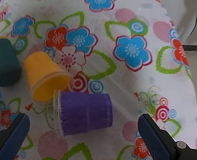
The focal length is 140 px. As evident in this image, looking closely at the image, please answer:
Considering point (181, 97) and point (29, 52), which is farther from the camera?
point (29, 52)

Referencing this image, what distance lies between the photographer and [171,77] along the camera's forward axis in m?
0.256

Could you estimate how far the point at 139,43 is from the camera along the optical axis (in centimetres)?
28.4

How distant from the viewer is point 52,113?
0.243 meters

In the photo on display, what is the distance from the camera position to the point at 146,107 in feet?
0.786

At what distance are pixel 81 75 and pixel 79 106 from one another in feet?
0.308

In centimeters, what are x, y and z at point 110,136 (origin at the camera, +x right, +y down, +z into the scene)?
(2.2, 9.6, 22.6)

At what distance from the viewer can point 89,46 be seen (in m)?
0.287

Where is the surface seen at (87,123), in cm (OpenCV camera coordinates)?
(-1.4, 5.9, 18.4)

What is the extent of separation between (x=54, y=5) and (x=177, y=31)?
0.825m

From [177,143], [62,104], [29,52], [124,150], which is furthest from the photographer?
[29,52]

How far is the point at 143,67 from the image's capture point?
0.265 m

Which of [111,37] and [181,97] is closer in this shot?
[181,97]

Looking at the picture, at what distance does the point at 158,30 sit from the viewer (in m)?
0.296

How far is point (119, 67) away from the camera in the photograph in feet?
0.879

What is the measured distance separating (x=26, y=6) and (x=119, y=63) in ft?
1.115

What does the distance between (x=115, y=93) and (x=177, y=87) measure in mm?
127

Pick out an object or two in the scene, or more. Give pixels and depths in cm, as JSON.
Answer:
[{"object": "orange cup", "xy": [45, 77], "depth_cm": 19.0}, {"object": "purple cup", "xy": [84, 113], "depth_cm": 18.2}, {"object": "dark teal cup", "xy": [3, 62], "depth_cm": 23.1}]
